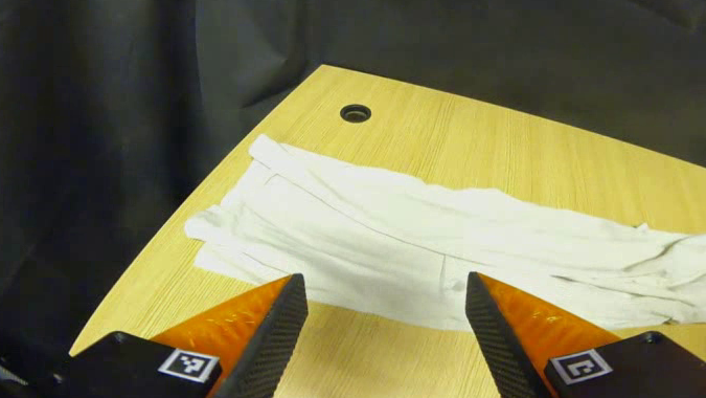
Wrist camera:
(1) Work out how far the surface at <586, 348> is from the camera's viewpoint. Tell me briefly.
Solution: Relative to the camera, the surface at <586, 348> sits at a depth of 7.7cm.
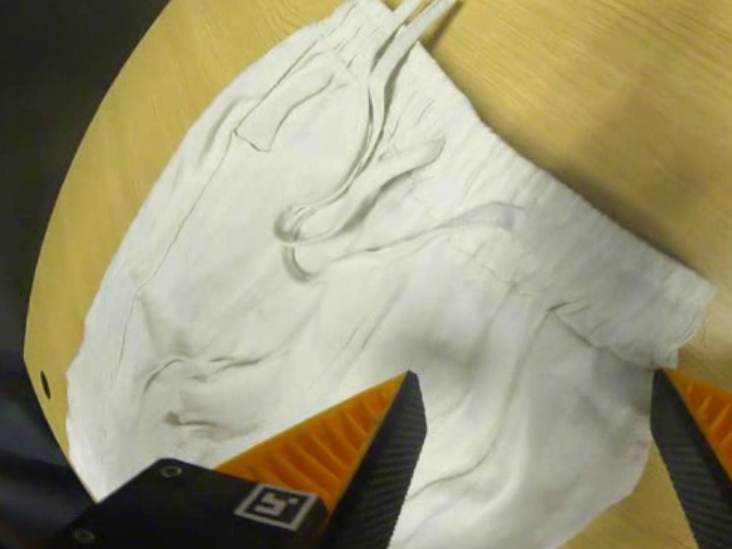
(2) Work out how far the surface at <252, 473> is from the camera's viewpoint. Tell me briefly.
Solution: Relative to the camera, the surface at <252, 473> sits at a depth of 10.5cm.
